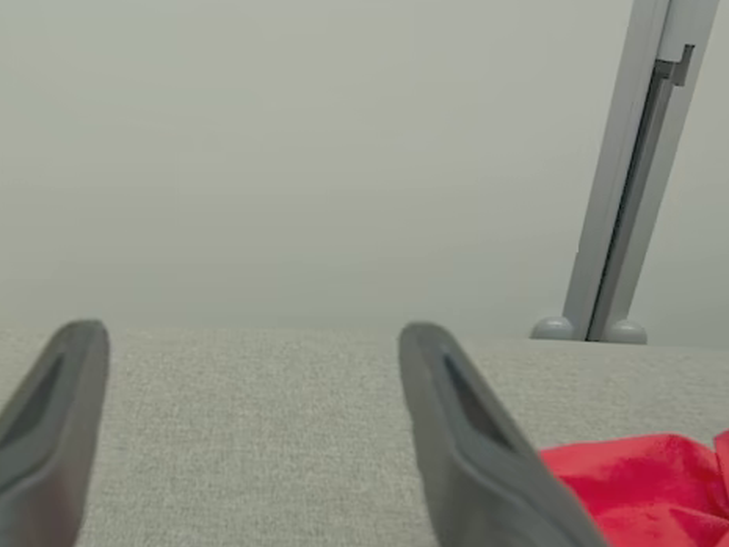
**Question:** Does the camera see the spot at 582,376 from a shorter distance than the spot at 185,257? Answer yes or no.
**Answer:** yes

**Question:** Check whether the distance from the camera to the spot at 273,367 exceeds 200 mm. Answer yes or no.
**Answer:** yes

**Question:** depth check: the spot at 203,318 vs the spot at 11,60, which is farther
**Answer:** the spot at 203,318

**Question:** the spot at 275,303 further than 1900 mm from cam
Answer yes or no.
**Answer:** no

**Question:** Guess how far the spot at 430,177 is from the lens. (Unit: mm) Roughly is fine.
**Answer:** 724 mm

**Question:** How far would I have to move to get from the spot at 185,257 to the spot at 11,60 in a straight line (mm)? Roughly is fine.
**Answer:** 238 mm

